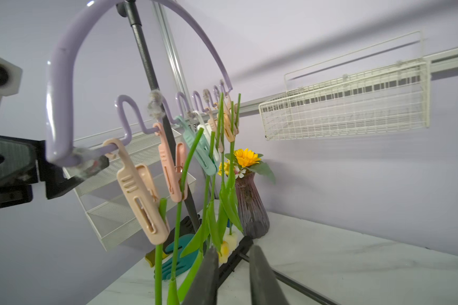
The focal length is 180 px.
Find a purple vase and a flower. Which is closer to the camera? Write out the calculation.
Purple vase: at (252, 213), depth ≈ 56.9 cm
Flower: at (247, 157), depth ≈ 48.9 cm
Depths: 48.9 < 56.9
Answer: flower
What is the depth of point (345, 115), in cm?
45.2
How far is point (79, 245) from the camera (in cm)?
55.1
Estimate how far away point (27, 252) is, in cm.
47.4
